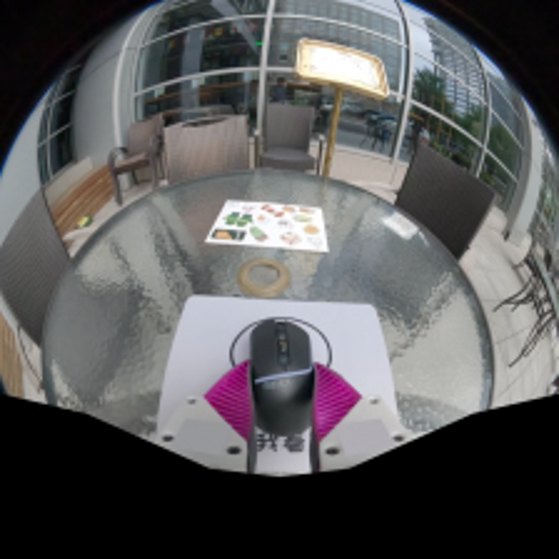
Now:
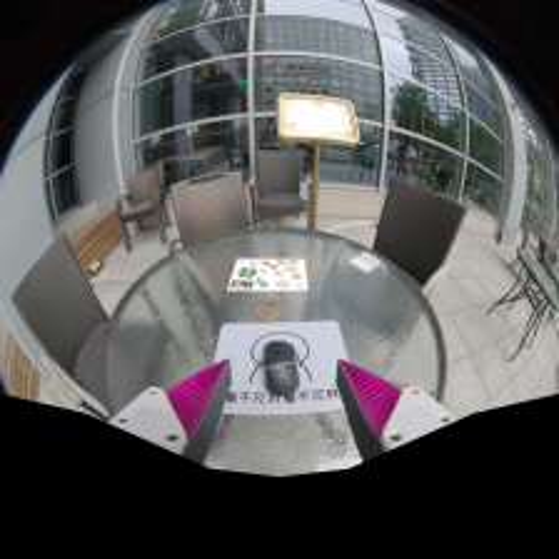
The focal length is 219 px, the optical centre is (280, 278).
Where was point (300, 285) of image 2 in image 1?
[316, 243]
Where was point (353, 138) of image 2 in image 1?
[381, 91]
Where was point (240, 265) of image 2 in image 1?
[230, 209]
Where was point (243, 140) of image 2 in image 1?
[252, 95]
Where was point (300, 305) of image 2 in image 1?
[316, 274]
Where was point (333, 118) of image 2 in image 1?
[359, 68]
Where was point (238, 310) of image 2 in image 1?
[217, 274]
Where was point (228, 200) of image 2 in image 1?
[227, 146]
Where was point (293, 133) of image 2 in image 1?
[312, 74]
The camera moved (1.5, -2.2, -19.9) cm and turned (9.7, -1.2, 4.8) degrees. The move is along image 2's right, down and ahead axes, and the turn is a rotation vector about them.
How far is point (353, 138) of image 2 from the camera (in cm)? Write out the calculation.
In image 1: (381, 91)
Lens distortion: too large to triangulate
Estimated depth ≈ 92.8 cm
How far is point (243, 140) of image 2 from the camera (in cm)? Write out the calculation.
In image 1: (252, 95)
Lens distortion: too large to triangulate
Estimated depth ≈ 246.2 cm
